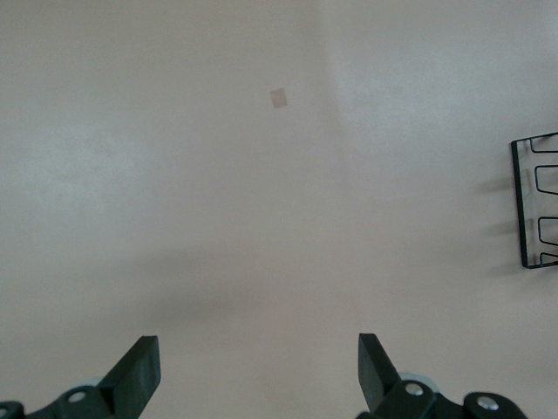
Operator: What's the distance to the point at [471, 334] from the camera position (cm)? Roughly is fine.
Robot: About 61 cm
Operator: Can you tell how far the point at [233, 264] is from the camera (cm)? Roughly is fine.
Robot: About 60 cm
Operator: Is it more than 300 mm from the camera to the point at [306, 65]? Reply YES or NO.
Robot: YES
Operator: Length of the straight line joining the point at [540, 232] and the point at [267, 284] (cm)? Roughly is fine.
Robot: About 49 cm
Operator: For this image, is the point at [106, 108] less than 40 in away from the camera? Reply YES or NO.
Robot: YES
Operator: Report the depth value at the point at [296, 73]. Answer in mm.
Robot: About 559 mm
